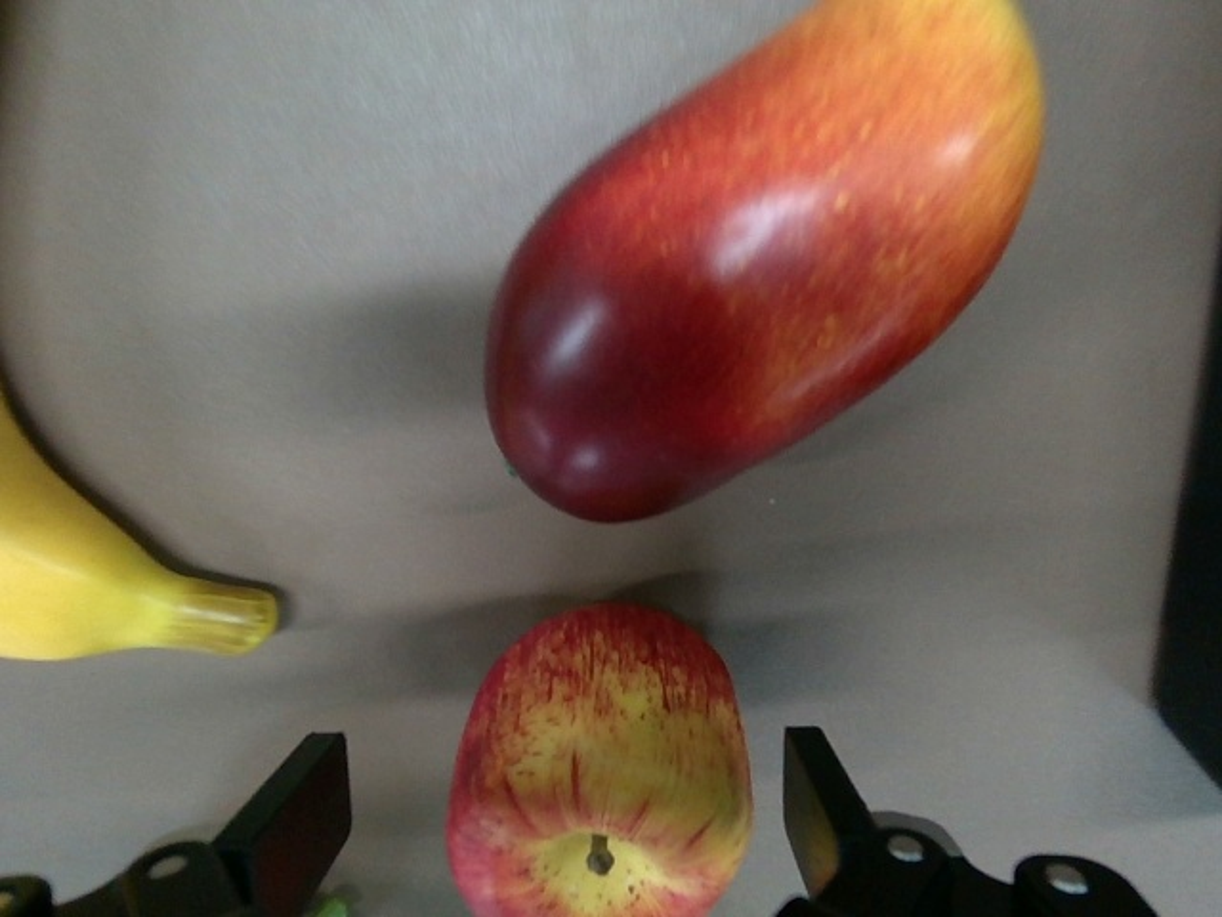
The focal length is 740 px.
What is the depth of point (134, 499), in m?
0.19
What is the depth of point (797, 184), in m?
0.12
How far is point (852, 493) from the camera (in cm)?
19.3
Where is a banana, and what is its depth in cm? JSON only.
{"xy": [83, 591], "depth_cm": 17.4}
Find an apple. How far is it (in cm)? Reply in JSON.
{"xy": [600, 793], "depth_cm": 15.4}
